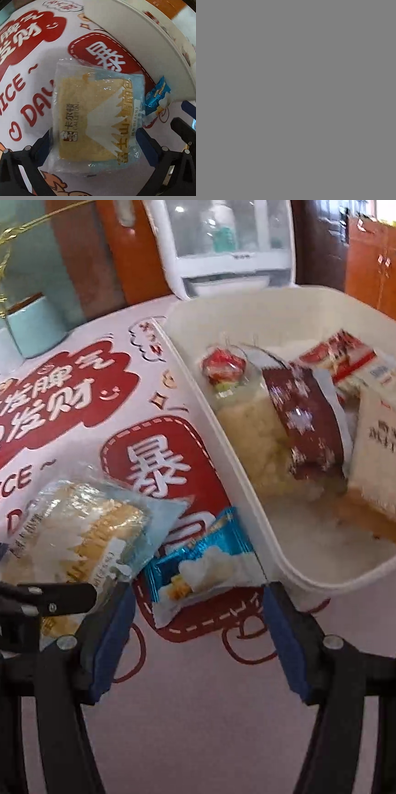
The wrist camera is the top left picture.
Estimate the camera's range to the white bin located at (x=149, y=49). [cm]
11.4 cm
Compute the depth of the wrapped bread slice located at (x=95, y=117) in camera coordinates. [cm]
9.0 cm
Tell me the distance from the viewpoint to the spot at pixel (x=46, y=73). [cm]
11.6 cm
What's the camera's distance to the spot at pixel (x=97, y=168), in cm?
8.5 cm
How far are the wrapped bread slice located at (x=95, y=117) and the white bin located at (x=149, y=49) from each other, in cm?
12.8 cm
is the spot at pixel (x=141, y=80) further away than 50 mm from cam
yes
